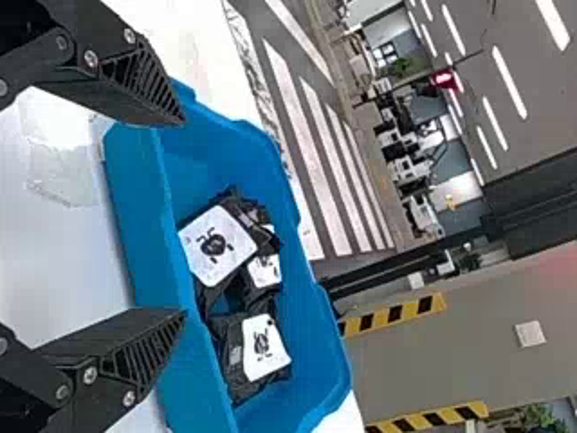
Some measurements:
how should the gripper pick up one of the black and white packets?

pinch it gently by an edge and lift it straight out so the others don't get dragged along.

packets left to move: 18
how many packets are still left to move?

there are 18 packets left to move.

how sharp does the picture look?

a bit soft and grainy

Report the point-to-point distance between point (181, 280) and the bin located at (137, 208). (Unit: m)

0.07 m

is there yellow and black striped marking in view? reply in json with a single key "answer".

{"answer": "yes"}

